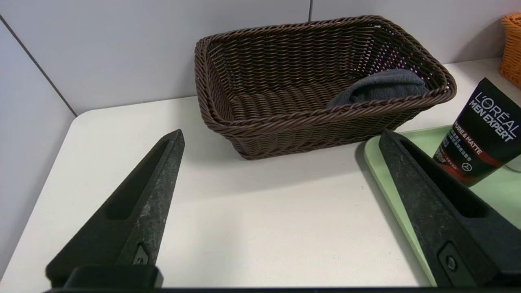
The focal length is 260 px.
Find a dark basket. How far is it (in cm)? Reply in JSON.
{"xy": [285, 130], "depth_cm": 27.4}
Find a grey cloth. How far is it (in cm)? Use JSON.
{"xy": [379, 85], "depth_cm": 32.0}
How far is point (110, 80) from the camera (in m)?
0.414
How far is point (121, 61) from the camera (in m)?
0.395
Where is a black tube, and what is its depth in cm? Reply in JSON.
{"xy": [480, 130], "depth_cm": 25.3}
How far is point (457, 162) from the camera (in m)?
0.275
